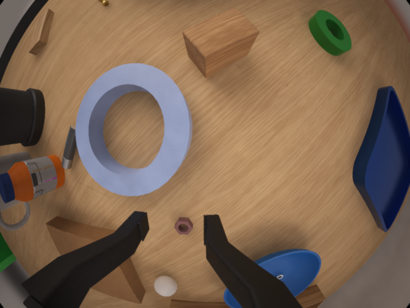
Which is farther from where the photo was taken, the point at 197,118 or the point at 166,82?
the point at 197,118

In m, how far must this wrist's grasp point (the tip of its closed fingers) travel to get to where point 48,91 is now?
0.25

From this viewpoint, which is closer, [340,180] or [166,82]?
[166,82]

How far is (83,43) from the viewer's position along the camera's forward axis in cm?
12.4

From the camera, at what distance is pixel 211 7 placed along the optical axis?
12.0 cm

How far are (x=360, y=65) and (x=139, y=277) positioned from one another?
450 millimetres

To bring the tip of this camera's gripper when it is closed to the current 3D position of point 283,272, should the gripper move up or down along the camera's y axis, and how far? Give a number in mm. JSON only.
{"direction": "down", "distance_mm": 123}

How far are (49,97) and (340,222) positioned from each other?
17.85 inches

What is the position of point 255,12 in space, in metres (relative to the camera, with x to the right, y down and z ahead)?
(0.056, -0.158, 0.120)

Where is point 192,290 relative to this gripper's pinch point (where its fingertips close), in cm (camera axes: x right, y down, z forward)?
(0.2, 15.1, 7.2)

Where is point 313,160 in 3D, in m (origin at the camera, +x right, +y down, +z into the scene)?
(0.117, 0.007, 0.141)

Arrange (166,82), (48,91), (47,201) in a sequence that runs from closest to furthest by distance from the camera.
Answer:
1. (166,82)
2. (48,91)
3. (47,201)

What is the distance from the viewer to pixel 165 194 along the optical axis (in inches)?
5.79

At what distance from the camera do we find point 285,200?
0.483 feet

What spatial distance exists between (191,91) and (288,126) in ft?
0.32

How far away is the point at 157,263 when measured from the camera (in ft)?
0.53

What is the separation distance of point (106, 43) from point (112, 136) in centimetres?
11.3

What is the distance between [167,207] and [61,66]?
23.8cm

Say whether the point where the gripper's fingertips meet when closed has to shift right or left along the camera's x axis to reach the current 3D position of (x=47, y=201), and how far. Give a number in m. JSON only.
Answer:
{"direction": "left", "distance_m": 0.234}

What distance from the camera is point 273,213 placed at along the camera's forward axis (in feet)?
0.49

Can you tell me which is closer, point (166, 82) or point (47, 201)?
point (166, 82)

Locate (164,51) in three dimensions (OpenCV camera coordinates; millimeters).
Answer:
(-39, -100, 128)

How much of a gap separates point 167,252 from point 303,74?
25.1cm

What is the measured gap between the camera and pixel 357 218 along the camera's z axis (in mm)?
153

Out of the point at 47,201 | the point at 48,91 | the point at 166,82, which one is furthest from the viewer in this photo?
the point at 47,201

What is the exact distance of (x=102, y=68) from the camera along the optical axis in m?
0.13

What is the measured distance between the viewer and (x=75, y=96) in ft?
0.44
